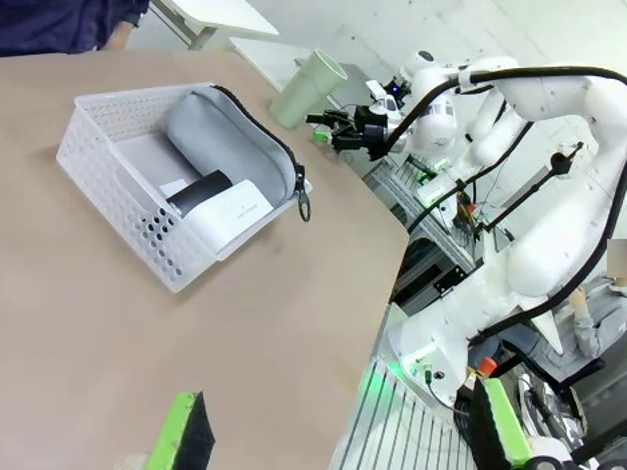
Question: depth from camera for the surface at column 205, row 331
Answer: Estimated at 462 millimeters.

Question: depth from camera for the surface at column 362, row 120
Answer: Estimated at 1038 millimeters.

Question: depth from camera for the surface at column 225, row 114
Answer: Estimated at 628 millimeters.

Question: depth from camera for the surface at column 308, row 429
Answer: Estimated at 470 millimeters.

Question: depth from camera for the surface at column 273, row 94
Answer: Estimated at 1074 millimeters.

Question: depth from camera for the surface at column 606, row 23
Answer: Estimated at 2375 millimeters.

